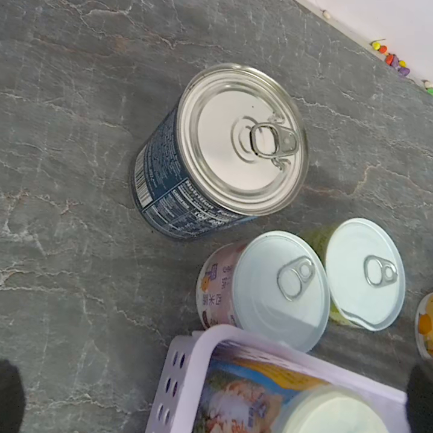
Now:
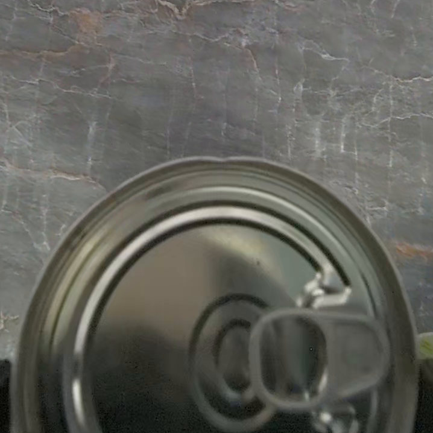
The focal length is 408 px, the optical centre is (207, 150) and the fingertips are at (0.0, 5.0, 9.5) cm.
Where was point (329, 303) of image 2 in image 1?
[278, 124]
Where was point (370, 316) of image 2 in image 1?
[292, 130]
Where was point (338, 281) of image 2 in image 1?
[280, 117]
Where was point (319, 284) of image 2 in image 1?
[274, 117]
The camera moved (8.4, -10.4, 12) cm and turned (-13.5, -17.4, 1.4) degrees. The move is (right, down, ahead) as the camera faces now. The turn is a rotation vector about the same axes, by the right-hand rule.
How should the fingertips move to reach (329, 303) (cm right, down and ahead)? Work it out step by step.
Match in image 1: (278, 124)
Lens distortion: small
Without the rotation = (278, 124) rotated by (13.5, 17.4, -1.4) degrees = (423, 11)
Parallax in y = 11 - 303 = -292 px
Pixels from centre = 11 - 150 = -139 px
Depth = (focal length * move down - pixels from centre * move ahead) / parallax = (408 * (-10.4) - (-139) * 12) / (-292) = (-4243.2 - (-1668)) / (-292) = -2575.2 / (-292) = 8.8 cm
Right of the camera ~ 2.6 cm
Down from the camera ~ 3.1 cm
From the fingertips = (right, down, depth) - fingertips = (2.6, 3.1, 8.8) - (0.0, 5.0, 9.5) = (2.6, -1.9, -0.7) cm
Between the fingers? no
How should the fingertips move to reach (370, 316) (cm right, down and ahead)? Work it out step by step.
Match in image 1: (292, 130)
Lens distortion: small
Without the rotation = (292, 130) rotated by (13.5, 17.4, -1.4) degrees = (441, 17)
Parallax in y = 17 - 316 = -299 px
Pixels from centre = 17 - 150 = -133 px
Depth = (focal length * move down - pixels from centre * move ahead) / parallax = (408 * (-10.4) - (-133) * 12) / (-299) = (-4243.2 - (-1596)) / (-299) = -2647.2 / (-299) = 8.9 cm
Right of the camera ~ 3.5 cm
Down from the camera ~ 3.4 cm
From the fingertips = (right, down, depth) - fingertips = (3.5, 3.4, 8.9) - (0.0, 5.0, 9.5) = (3.5, -1.6, -0.6) cm
Between the fingers? maybe
